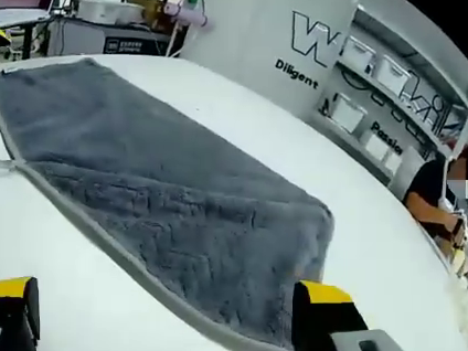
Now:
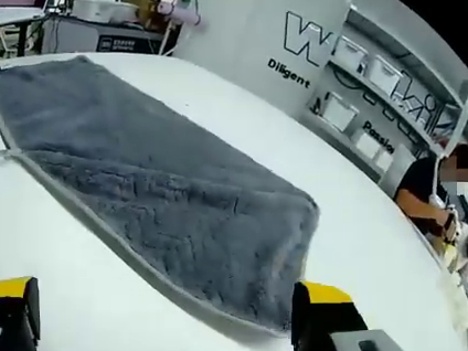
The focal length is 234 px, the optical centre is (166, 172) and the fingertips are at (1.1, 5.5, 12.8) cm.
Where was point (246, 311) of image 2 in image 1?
[264, 332]
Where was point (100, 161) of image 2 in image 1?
[110, 174]
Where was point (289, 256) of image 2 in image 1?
[306, 271]
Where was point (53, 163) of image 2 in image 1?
[60, 176]
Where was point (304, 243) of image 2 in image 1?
[320, 256]
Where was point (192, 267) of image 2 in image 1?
[210, 288]
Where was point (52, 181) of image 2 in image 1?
[59, 195]
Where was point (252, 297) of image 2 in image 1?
[270, 317]
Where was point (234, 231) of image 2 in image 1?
[251, 245]
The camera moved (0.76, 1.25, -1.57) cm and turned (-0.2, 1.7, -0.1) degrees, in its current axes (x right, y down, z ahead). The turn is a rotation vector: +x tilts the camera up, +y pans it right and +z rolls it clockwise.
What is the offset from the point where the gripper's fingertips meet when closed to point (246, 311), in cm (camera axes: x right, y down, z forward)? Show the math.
Match in image 1: (264, 332)
Lens distortion: too large to triangulate
Depth ≈ 17.3 cm
Right of the camera ≈ 7.1 cm
Down from the camera ≈ 12.4 cm
Offset = (right, down, depth) - fingertips = (7.1, 12.4, 17.3) - (1.1, 5.5, 12.8) = (6.0, 6.9, 4.5) cm
Between the fingers? no
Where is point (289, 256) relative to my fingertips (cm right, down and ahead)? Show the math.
Match in image 1: (306, 271)
Lens distortion: too large to triangulate
Depth ≈ 24.5 cm
Right of the camera ≈ 15.1 cm
Down from the camera ≈ 10.3 cm
Offset = (right, down, depth) - fingertips = (15.1, 10.3, 24.5) - (1.1, 5.5, 12.8) = (14.0, 4.8, 11.7) cm
Between the fingers? no
